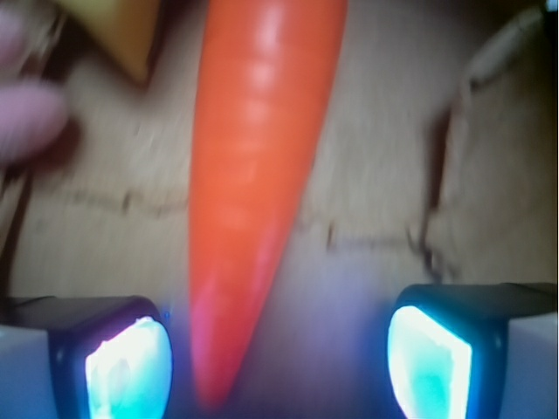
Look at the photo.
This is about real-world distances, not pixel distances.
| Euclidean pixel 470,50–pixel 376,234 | 0.061 meters. |
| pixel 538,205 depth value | 0.073 meters. |
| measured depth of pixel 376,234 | 0.072 meters. |
